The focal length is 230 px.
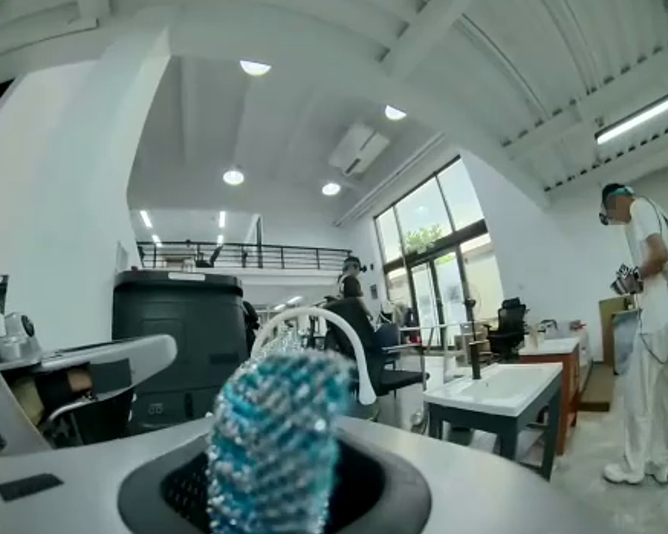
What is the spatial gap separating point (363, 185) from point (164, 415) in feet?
22.033

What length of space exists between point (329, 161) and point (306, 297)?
12.580ft

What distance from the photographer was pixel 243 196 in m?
6.002

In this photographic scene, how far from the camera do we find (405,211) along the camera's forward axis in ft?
20.056

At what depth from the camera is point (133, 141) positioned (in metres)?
0.650

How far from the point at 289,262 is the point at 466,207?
4678mm

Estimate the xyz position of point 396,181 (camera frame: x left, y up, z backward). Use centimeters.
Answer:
(-164.0, 219.3, -595.5)

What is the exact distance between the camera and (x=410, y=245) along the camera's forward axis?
588.3cm

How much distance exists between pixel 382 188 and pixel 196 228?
518.0 centimetres

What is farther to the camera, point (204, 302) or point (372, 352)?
point (372, 352)

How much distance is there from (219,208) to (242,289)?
585.5cm

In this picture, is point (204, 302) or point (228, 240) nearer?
point (204, 302)

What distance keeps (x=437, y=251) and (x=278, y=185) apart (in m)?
4.519

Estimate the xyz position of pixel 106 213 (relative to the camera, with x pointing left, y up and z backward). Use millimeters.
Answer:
(644, 186, -468)

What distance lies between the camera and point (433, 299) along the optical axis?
17.169ft

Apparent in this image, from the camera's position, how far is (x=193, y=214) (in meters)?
5.571

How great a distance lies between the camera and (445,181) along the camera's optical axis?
16.789 ft

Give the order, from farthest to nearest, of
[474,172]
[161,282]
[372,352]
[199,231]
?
[199,231] > [474,172] > [372,352] > [161,282]

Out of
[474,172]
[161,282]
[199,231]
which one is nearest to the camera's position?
[161,282]

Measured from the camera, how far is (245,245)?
250.94 inches

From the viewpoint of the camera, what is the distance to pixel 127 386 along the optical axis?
10.0cm

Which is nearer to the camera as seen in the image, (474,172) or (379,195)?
(474,172)

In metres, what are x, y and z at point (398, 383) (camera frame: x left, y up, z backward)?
(-0.399, -0.663, -1.258)
